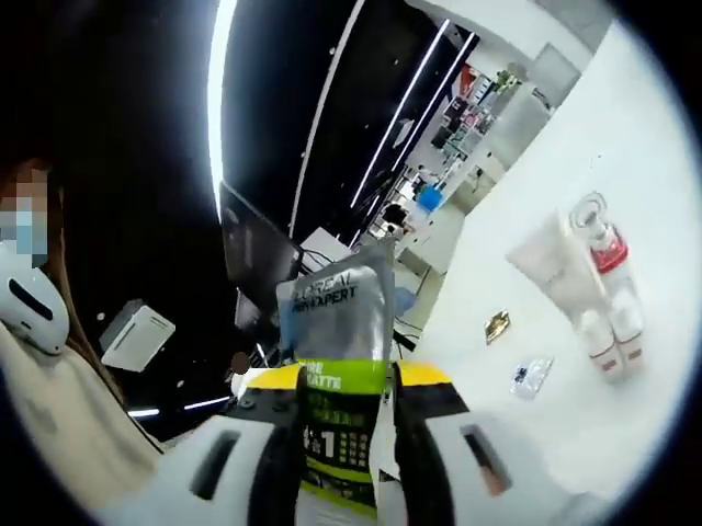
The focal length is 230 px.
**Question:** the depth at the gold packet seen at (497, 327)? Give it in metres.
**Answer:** 0.36

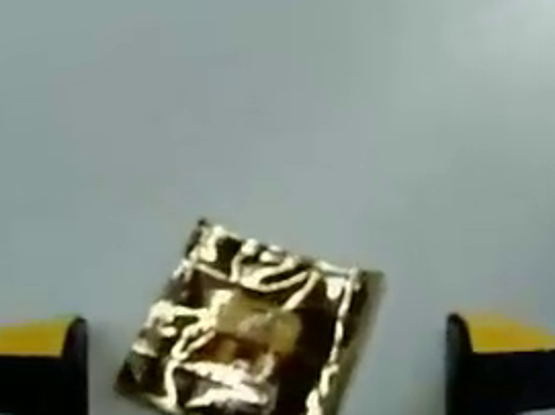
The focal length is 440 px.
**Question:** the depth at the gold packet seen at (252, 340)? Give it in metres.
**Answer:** 0.13

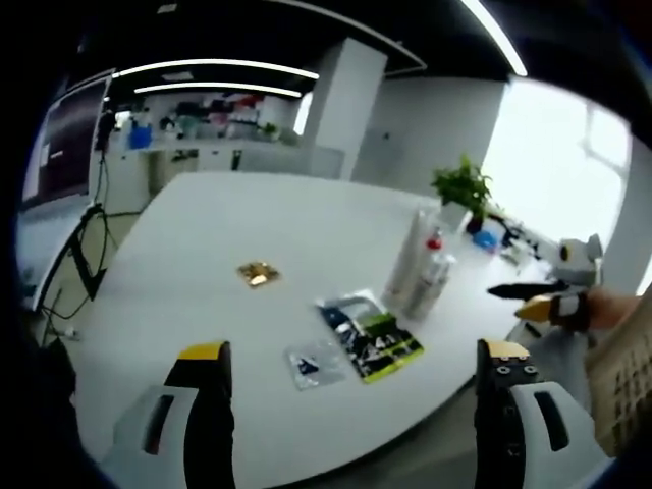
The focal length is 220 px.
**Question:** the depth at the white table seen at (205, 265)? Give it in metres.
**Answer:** 0.34

